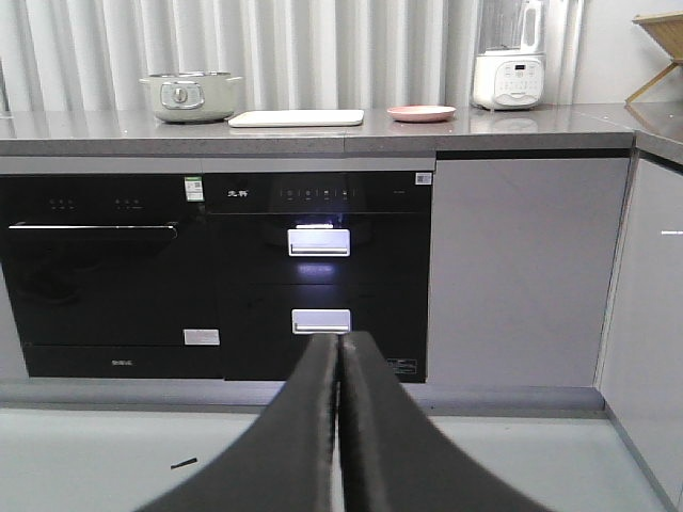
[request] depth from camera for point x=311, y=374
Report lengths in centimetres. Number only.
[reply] 9
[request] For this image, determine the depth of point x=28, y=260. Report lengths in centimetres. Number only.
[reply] 146
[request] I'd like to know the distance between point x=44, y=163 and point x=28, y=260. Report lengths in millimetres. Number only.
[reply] 287
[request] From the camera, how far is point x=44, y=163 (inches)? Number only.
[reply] 54
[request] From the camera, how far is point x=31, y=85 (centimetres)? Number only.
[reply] 198
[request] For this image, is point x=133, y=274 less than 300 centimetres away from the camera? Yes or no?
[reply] yes
